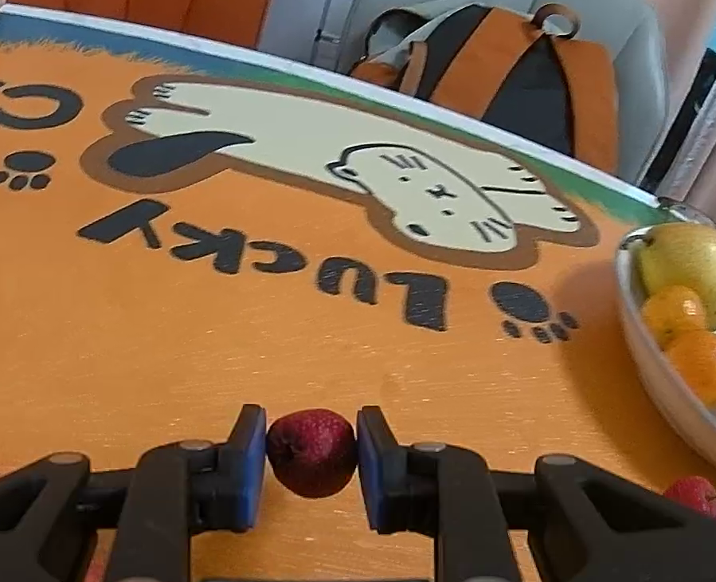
Q1. Please determine how far apart the surface at 502,180 and the surface at 518,21 are.
[1] 17.1 inches
[2] 32.7 inches
[3] 62.2 inches
[4] 9.0 inches
A1. [1]

Q2. what is distance of the surface at 712,188 to the camera
[1] 98.6 inches
[2] 159.1 inches
[3] 61.1 inches
A2. [3]

Q3. How far back from the lens is the surface at 480,420?
[1] 17.3 inches
[2] 9.5 inches
A3. [2]

Q4. Measure how far the surface at 43,91 and the surface at 79,372 are from each other.
[1] 14.3 inches
[2] 9.5 inches
A4. [2]

Q5. What's the camera depth reading for the surface at 43,91?
[1] 13.4 inches
[2] 21.8 inches
A5. [1]

Q6. The surface at 502,180 or the surface at 45,320, which one's closer?
[1] the surface at 45,320
[2] the surface at 502,180
A6. [1]

Q7. Roughly how far is the surface at 45,320 from the surface at 712,188 in the actual scene?
[1] 46.9 inches
[2] 72.1 inches
A7. [2]

Q8. Could you check if the surface at 79,372 is closer to the camera than 4 inches?
[1] Yes
[2] No
A8. [2]

